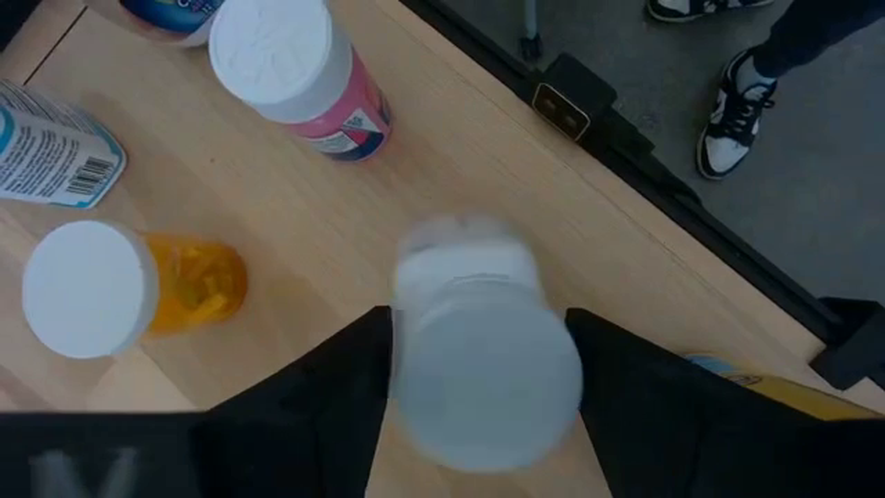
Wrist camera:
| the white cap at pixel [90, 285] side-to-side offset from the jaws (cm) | left: 12.6 |
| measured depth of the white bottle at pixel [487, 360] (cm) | 8.3 |
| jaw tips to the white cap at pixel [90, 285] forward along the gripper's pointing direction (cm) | 3.6 |
